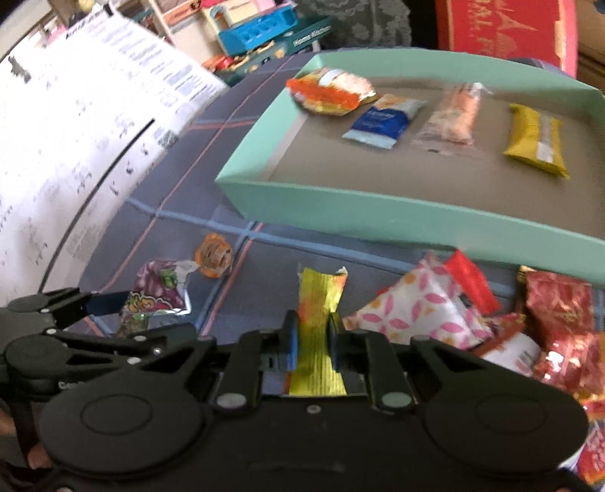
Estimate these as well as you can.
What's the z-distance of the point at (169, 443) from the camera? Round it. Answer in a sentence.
It's roughly 4 cm from the lens.

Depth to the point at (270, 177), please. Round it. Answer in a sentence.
It's 28 cm away.

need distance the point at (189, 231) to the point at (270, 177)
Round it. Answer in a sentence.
I get 10 cm.

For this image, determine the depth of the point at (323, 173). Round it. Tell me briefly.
Roughly 26 cm.

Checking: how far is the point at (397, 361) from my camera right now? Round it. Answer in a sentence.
The depth is 7 cm.

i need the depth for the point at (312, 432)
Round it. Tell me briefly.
Somewhere near 5 cm.

